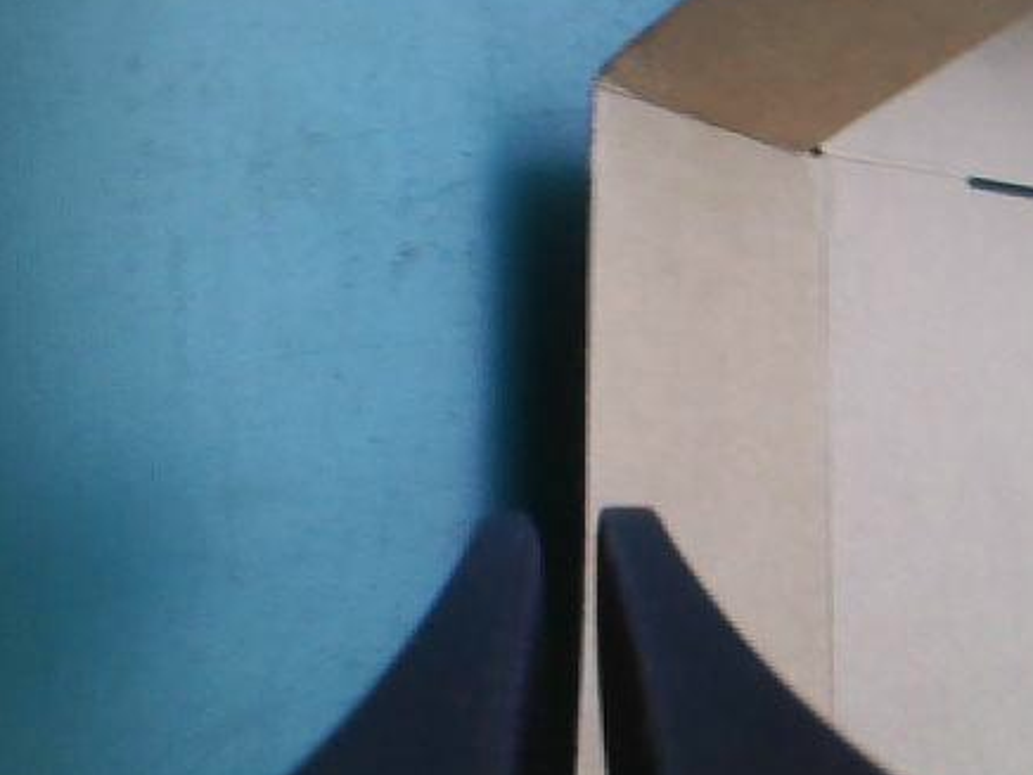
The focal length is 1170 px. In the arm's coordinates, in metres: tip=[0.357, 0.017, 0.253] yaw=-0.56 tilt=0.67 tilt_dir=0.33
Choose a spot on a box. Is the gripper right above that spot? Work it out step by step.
Box: at (948, 382)
Where the gripper would land: (224, 527)
Gap right in the picture ≈ 0.226 m
Gap up in the picture ≈ 0.034 m
Picture right, in the arm's axes = (cos(yaw), sin(yaw)) = (cos(-0.56), sin(-0.56)) = (0.847, -0.531)
Picture up, in the arm's axes = (-sin(yaw), cos(yaw)) = (0.531, 0.847)
Move = gap right · picture right + gap up · picture up = 0.226 · (0.847, -0.531) + 0.034 · (0.531, 0.847) = (0.209, -0.091) m
Target = tip + move = (0.357, 0.017) + (0.209, -0.091) = (0.566, -0.074) m
Length of the move = √(0.209² + (-0.091)²) = 0.228 m
Lined up (within 0.02 m)? 0.228 ≥ 0.02, so no
